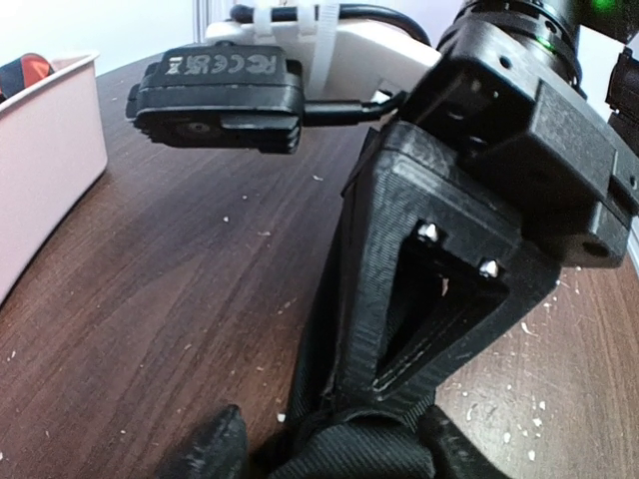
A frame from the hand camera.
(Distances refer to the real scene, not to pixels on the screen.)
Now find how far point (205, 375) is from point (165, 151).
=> 183 mm
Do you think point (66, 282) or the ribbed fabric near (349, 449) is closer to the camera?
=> The ribbed fabric near (349, 449)
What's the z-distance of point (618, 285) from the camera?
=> 166 mm
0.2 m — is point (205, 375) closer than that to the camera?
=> Yes
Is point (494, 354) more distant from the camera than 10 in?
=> No
